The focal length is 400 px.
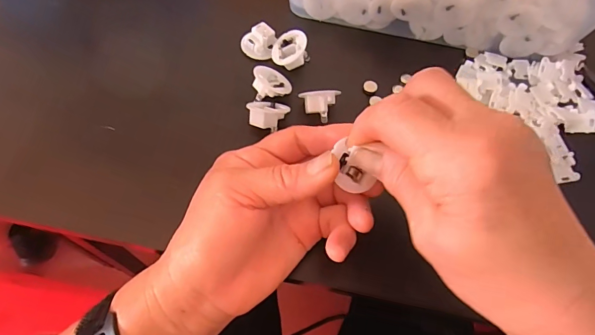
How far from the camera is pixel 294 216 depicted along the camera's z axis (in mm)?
252

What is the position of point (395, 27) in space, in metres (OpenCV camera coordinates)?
(0.090, -0.128, 0.363)

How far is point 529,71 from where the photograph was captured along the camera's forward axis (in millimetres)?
346

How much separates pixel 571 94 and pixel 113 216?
1.615ft

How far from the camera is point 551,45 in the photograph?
13.33 inches

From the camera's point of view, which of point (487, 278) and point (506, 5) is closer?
point (487, 278)

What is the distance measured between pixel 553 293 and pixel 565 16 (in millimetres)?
269

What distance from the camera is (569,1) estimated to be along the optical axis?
1.023 ft

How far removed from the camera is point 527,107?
0.323m

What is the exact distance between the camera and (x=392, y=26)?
36.4cm

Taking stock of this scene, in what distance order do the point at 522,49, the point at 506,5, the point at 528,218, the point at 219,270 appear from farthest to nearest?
the point at 522,49, the point at 506,5, the point at 219,270, the point at 528,218

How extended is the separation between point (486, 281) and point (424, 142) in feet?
0.196

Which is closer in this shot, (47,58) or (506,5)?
(506,5)

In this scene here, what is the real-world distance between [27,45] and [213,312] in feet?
1.005

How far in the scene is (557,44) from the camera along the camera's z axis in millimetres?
336

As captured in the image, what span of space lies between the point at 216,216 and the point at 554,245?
0.156 metres

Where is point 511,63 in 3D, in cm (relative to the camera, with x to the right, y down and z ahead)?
(19.1, -9.3, 35.3)

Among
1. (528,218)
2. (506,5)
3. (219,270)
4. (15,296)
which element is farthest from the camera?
(15,296)

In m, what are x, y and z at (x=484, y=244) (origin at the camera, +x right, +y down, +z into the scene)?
(0.071, 0.029, 0.149)

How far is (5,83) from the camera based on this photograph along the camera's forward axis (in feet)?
1.154

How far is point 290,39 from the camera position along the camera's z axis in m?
0.336

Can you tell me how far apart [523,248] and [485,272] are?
0.016m

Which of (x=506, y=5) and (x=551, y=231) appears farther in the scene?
(x=506, y=5)
